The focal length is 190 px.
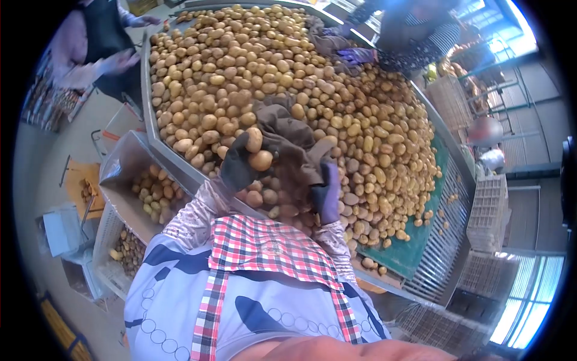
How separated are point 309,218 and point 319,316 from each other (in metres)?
0.385

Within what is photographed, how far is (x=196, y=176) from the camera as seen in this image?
46.0 cm

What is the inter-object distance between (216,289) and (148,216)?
2.182 feet

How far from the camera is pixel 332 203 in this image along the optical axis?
424mm

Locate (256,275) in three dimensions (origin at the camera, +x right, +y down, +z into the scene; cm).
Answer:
(-4.8, 11.6, 21.2)

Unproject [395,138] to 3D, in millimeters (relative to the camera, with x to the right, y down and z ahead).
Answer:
(329, -147, 522)

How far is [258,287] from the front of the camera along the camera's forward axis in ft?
0.667

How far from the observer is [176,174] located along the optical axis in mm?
540

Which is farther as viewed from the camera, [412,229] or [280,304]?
[412,229]

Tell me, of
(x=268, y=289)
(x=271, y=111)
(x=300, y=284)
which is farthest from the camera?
(x=271, y=111)

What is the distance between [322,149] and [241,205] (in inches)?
10.40

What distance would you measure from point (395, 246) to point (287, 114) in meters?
0.713

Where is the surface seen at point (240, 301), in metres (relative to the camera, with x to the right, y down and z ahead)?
(-0.063, 0.135, 0.176)

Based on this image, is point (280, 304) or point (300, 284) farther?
point (300, 284)

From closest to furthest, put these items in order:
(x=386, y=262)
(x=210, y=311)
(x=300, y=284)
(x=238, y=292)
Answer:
1. (x=210, y=311)
2. (x=238, y=292)
3. (x=300, y=284)
4. (x=386, y=262)

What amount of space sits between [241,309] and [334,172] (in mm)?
345

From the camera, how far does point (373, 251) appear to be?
680 mm

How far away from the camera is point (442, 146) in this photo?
33.10 inches

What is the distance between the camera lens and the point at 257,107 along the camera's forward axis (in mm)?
529

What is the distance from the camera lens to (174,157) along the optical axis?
44.2cm

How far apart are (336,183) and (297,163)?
0.361ft

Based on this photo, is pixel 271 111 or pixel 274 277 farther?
pixel 271 111

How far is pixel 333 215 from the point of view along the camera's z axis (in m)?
0.430
